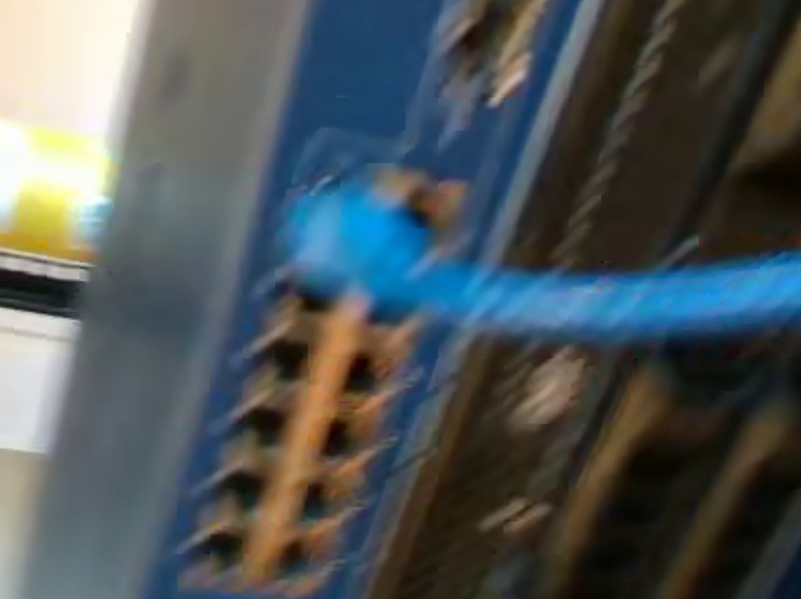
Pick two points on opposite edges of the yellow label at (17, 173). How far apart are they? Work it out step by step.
Actual size ≈ 6.3 cm
Edges: (3, 245), (27, 128)
Size in pixels = √((27 − 3)² + (245 − 128)²) = 119 px
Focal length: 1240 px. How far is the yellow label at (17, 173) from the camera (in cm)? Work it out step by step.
Depth = focal length × actual size ÷ size in pixels = 1240 × 6.3 ÷ 119 = 65.6 cm
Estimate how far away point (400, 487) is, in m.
0.242
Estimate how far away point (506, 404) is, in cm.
23.5
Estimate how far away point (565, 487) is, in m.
0.247
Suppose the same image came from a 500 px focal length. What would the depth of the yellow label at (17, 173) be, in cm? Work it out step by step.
Depth = focal length × actual size ÷ size in pixels = 500 × 6.3 ÷ 119 = 26.5 cm
